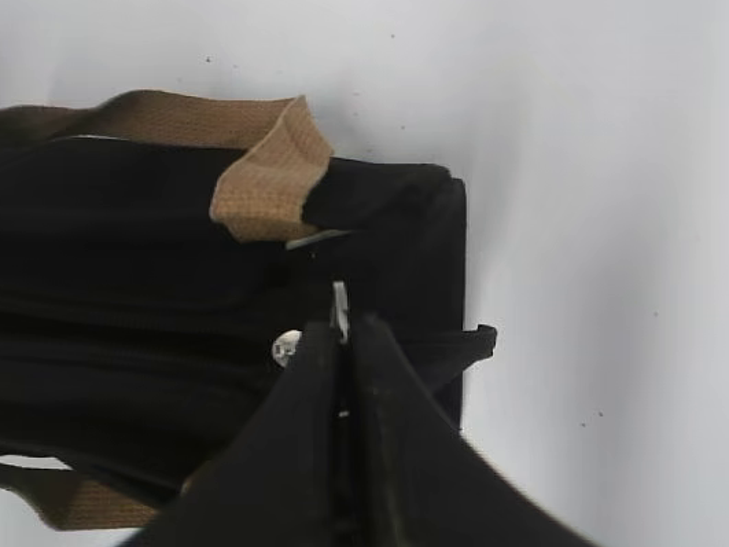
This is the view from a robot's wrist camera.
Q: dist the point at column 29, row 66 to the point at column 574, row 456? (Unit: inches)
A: Around 14.5 inches.
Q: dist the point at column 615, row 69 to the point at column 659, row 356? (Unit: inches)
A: Around 5.8 inches.
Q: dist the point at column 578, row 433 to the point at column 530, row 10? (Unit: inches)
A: Around 8.6 inches.
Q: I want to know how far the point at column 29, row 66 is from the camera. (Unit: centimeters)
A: 38.0 centimeters or so.
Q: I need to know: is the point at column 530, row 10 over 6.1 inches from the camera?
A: yes
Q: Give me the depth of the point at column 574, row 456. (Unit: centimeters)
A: The point at column 574, row 456 sits about 35.7 centimeters away.
